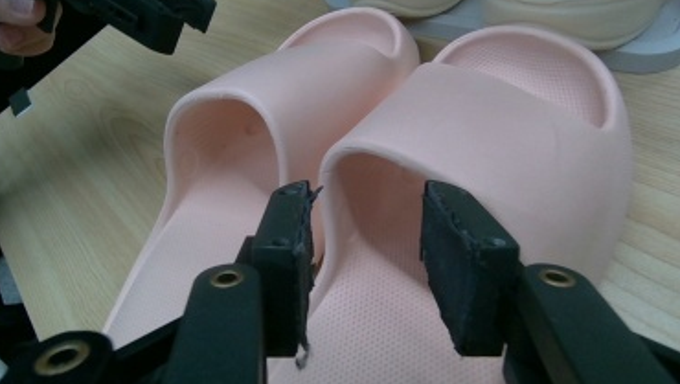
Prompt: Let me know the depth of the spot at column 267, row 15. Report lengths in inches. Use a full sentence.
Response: The spot at column 267, row 15 has a depth from the camera of 13.9in.

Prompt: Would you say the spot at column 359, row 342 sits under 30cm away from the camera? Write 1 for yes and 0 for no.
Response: 1

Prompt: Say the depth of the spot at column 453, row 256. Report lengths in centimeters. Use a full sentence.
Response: The camera is separated from the spot at column 453, row 256 by 8.1cm.

